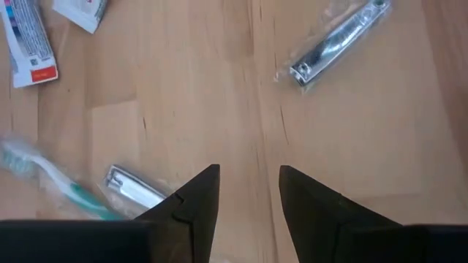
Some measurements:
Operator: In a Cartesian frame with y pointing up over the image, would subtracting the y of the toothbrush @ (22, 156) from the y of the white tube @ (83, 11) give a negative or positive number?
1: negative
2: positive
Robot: 2
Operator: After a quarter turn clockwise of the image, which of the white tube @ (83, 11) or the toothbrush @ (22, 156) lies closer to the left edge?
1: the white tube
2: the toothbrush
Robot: 2
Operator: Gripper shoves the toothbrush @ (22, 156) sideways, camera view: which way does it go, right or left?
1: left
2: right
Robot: 1
